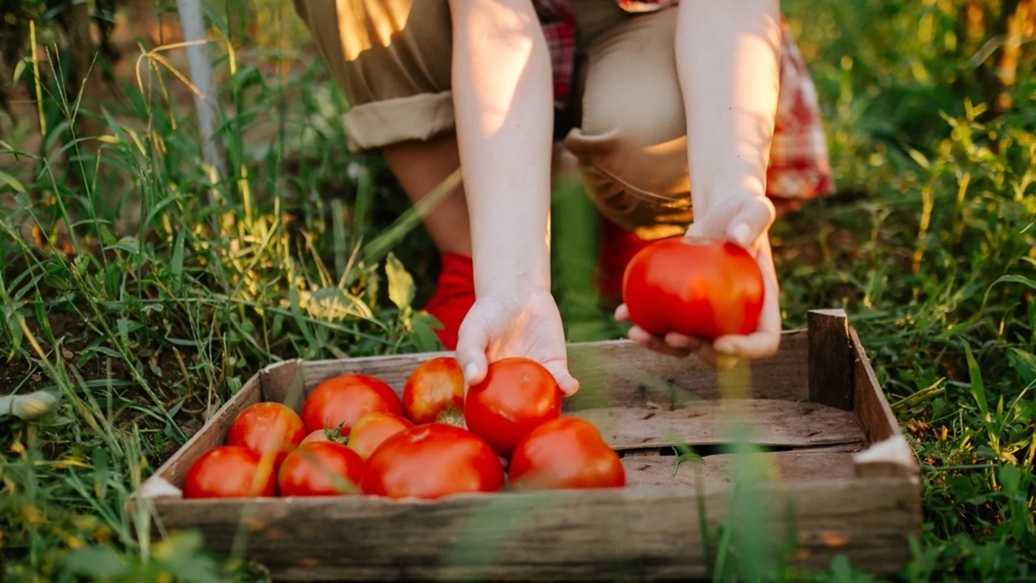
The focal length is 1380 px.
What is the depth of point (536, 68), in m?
1.143
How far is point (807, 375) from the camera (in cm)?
113.6
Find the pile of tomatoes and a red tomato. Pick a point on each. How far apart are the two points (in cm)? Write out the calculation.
Pile of tomatoes: pixel (410, 441), depth ≈ 92.6 cm
Red tomato: pixel (693, 289), depth ≈ 91.2 cm
Gap across the image ≈ 21.5 cm
Depth gap = 92.6 - 91.2 = 1.4 cm
Distance = √(gap across the image² + depth gap²) = √(21.5² + 1.4²) = 21.5 cm
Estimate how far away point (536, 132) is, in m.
1.116
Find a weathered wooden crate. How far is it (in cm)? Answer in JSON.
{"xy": [602, 528], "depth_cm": 85.5}
